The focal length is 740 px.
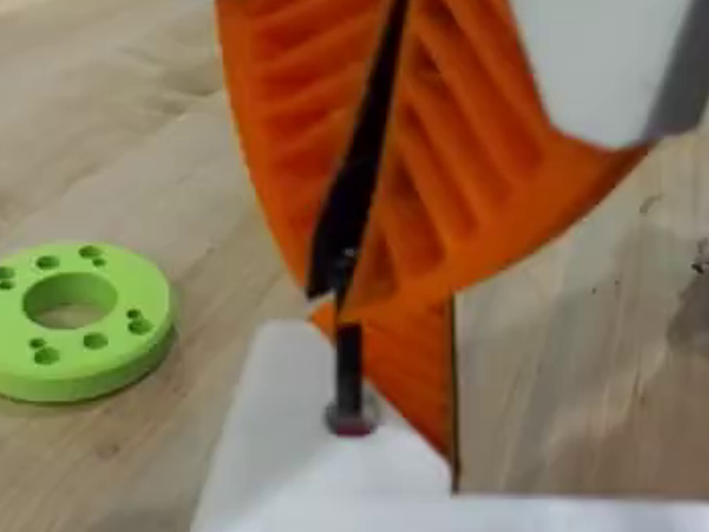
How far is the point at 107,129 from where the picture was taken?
0.51 meters

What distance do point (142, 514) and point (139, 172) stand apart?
0.782 feet

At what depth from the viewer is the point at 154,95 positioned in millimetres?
556

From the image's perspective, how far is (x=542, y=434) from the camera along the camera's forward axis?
36.3cm

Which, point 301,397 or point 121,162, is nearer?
point 301,397

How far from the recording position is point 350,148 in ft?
0.48

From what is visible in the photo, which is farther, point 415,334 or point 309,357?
point 415,334

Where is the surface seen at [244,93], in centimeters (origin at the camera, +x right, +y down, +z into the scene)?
(-2.3, -3.6, 15.7)

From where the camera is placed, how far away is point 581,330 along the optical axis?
428 millimetres

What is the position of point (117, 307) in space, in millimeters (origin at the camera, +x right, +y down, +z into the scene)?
(-107, 19, 356)

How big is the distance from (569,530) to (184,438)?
25.8 cm

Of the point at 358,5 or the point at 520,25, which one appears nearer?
the point at 520,25

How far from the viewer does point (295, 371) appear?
0.14m

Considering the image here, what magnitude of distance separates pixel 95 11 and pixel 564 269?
1.473 ft

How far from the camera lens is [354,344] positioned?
16.1cm

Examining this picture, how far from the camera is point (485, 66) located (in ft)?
0.41

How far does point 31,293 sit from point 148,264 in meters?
0.05

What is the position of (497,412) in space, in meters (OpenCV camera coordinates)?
(0.072, 0.074, 0.372)

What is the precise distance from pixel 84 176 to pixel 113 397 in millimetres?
174

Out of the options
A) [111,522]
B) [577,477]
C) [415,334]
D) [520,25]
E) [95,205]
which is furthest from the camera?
[95,205]

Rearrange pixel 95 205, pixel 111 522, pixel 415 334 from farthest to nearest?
pixel 95 205 → pixel 111 522 → pixel 415 334

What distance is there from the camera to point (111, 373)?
33.4 centimetres

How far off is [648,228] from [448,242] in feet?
1.45
